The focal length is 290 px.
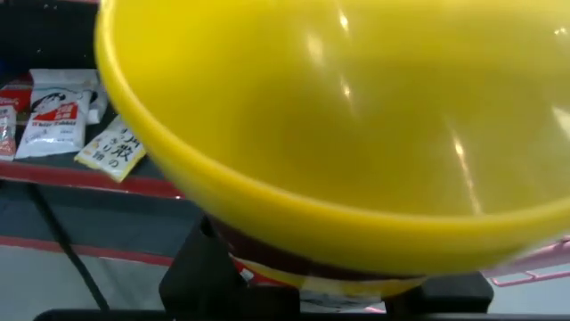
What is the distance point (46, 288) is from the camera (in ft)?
3.092

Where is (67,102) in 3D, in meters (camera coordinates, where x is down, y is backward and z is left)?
(-0.134, -0.654, 0.487)

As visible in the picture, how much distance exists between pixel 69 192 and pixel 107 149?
0.553 meters

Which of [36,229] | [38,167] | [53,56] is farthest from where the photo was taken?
[36,229]

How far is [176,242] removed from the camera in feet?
2.999

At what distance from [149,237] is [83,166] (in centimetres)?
38.4

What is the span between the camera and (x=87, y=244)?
906 mm

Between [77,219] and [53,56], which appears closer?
[53,56]

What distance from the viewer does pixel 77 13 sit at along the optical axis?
2.134ft

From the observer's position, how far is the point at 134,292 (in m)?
0.953

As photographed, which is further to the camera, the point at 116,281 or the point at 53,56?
the point at 116,281

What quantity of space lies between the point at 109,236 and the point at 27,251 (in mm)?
335

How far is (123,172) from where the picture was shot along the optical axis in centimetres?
59.0

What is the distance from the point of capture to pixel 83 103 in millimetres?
657

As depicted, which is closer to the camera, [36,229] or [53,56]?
[53,56]

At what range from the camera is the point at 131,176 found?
61.3cm

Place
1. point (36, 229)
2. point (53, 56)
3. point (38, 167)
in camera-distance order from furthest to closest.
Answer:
point (36, 229) > point (53, 56) > point (38, 167)

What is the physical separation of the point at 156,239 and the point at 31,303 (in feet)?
1.431

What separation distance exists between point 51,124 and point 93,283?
0.577 meters

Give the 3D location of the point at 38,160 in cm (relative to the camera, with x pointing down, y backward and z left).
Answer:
(-0.6, -61.9, 52.0)

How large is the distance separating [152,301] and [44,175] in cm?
54.0

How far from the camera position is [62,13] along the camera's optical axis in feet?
2.149

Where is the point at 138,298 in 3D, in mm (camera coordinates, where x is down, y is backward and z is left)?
(437, -946, 471)
